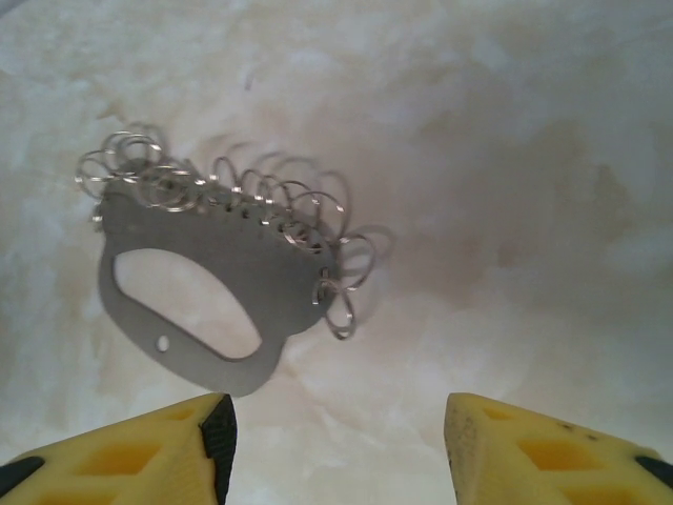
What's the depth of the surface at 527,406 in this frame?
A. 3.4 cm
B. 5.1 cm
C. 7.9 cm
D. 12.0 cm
D
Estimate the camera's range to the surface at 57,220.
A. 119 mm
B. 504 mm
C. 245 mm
C
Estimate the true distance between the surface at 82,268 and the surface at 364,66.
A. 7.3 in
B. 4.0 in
A
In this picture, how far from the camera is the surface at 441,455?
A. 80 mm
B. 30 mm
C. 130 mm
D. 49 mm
C
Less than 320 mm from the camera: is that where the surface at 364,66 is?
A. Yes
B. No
A
